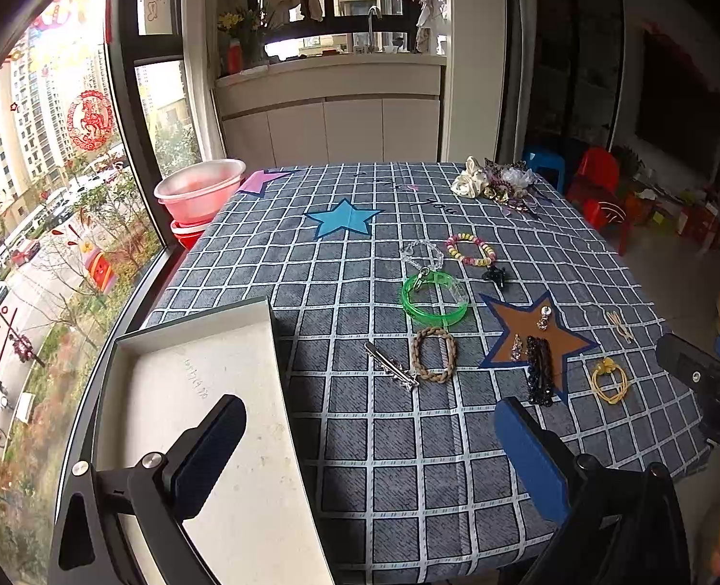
- How much distance lies between the surface at (207, 122) and the surface at (185, 140), point to point (meters)? Round it. Leave out the unit.
= 0.17
- From this vantage point, how far off is the surface at (185, 140) (meters)? Round it. Leave out the unit.
= 1.22
- More than 0.42 metres between the camera and the surface at (128, 207)?
= Yes
- Is the surface at (476, 441) in excess of 0.5 metres from the lens?
= No
- Depth to the surface at (525, 490), please. (Unit: meters) Round it. Leave out the unit.
= 0.17
- Identify whichever of the surface at (533, 169) and the surface at (591, 384) lies farther from the camera.
= surface at (533, 169)
- What distance is there between the surface at (476, 441) and the surface at (533, 169) (meters)? Round it. Leave out the unit.
= 1.62
